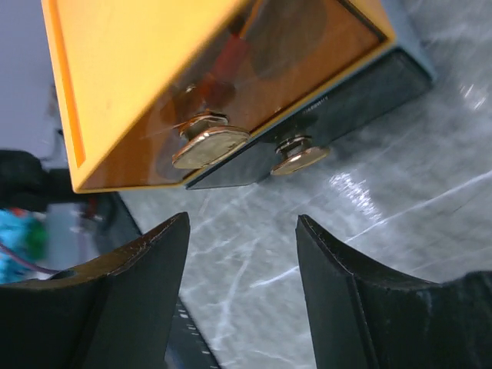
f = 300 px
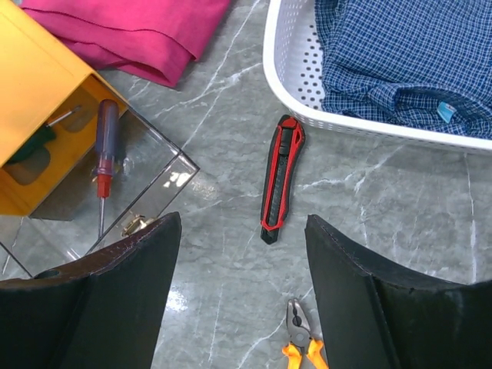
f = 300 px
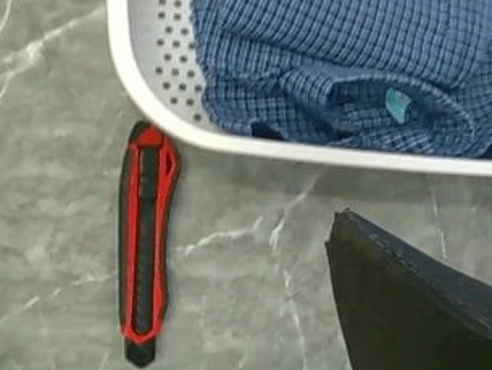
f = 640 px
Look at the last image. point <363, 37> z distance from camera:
460 millimetres
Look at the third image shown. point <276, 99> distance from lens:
451 millimetres
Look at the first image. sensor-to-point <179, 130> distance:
137 millimetres
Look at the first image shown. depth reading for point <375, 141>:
199 millimetres
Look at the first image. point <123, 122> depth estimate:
125 millimetres
